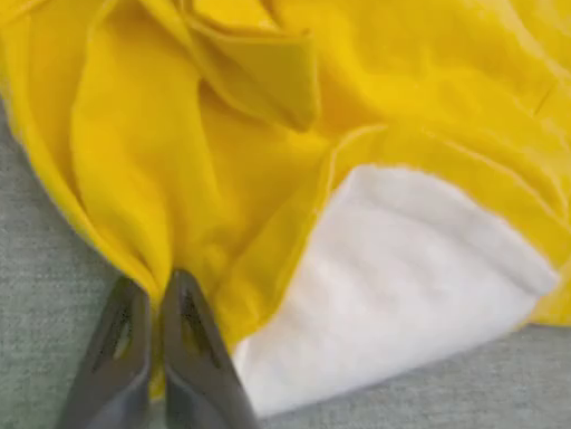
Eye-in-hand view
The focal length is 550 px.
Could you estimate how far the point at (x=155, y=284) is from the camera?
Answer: approx. 0.097m
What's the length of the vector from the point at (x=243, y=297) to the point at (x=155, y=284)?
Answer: approx. 0.016m
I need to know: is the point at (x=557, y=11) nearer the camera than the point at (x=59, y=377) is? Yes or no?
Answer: no
